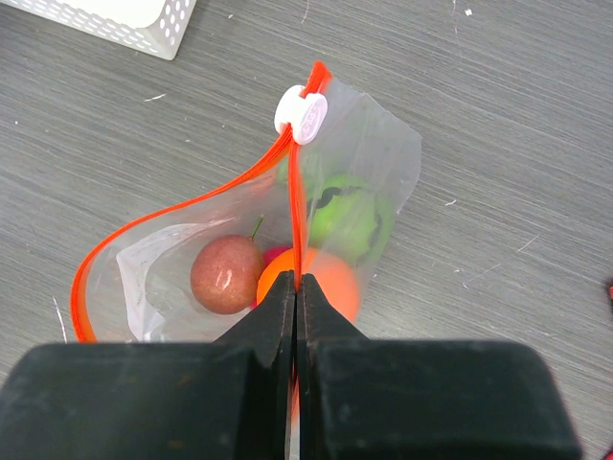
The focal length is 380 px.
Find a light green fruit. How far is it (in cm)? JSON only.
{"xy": [351, 219], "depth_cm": 40.0}
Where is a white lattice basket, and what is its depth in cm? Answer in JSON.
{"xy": [149, 26], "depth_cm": 33.4}
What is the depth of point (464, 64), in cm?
40.5
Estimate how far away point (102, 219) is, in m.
0.411
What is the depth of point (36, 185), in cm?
41.5
